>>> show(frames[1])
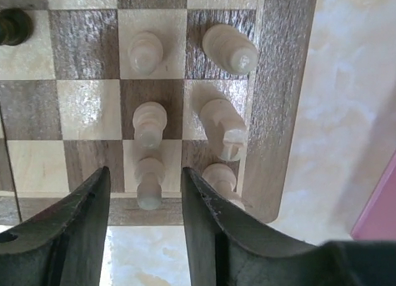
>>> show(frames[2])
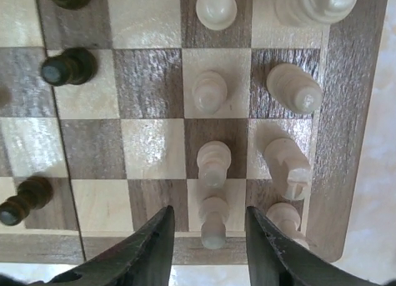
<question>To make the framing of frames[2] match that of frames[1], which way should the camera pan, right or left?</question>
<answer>right</answer>
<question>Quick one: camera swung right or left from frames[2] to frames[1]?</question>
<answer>right</answer>
